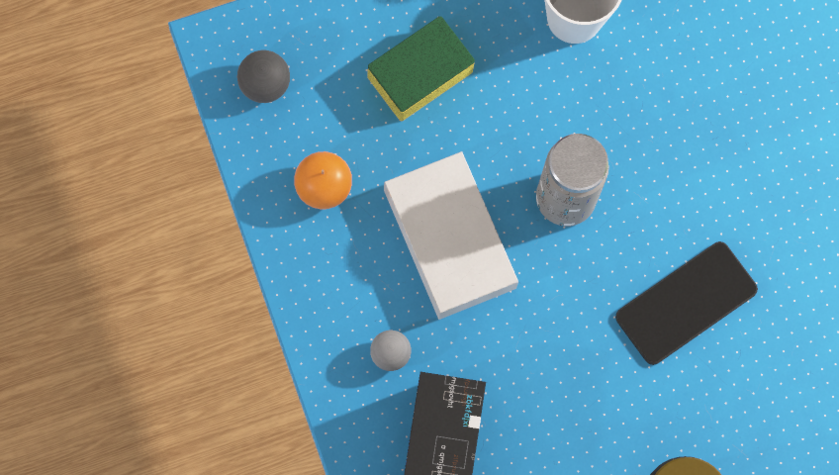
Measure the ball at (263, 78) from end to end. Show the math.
Actual size ≈ 5.5 cm
Edges: (263, 50), (263, 102)
Size in the image = 102 - 50 = 52 px
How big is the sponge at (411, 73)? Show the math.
Actual size ≈ 10.3 cm
Edges: (381, 95), (460, 41)
Size in the image = √((460 - 381)² + (95 - 41)²) = 96 px
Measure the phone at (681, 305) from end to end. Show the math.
Actual size ≈ 14.5 cm
Edges: (631, 341), (741, 264)
Size in the image = √((741 - 631)² + (341 - 264)²) = 134 px
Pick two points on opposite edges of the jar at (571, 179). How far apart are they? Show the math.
Actual size ≈ 6.3 cm
Edges: (543, 170), (601, 189)
Size in the image = √((601 - 543)² + (189 - 170)²) = 61 px
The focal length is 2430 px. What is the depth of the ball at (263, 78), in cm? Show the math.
Depth = focal length × actual size / size in the image = 2430 × 5.5 / 52 = 257.0 cm
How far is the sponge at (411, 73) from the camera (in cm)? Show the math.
Depth = focal length × actual size / size in the image = 2430 × 10.3 / 96 = 260.7 cm
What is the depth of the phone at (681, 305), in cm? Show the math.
Depth = focal length × actual size / size in the image = 2430 × 14.5 / 134 = 262.9 cm
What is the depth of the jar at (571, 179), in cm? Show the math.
Depth = focal length × actual size / size in the image = 2430 × 6.3 / 61 = 251.0 cm
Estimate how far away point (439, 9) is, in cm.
265.6
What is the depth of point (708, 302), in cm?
257.9
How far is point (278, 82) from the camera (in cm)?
258.1
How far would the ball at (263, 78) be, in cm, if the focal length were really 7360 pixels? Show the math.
Depth = focal length × actual size / size in the image = 7360 × 5.5 / 52 = 778.5 cm
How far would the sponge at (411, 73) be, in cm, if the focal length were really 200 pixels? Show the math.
Depth = focal length × actual size / size in the image = 200 × 10.3 / 96 = 21.5 cm
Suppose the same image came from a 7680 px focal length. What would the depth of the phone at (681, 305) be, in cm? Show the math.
Depth = focal length × actual size / size in the image = 7680 × 14.5 / 134 = 831.0 cm
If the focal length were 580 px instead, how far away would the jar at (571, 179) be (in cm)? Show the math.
Depth = focal length × actual size / size in the image = 580 × 6.3 / 61 = 59.9 cm
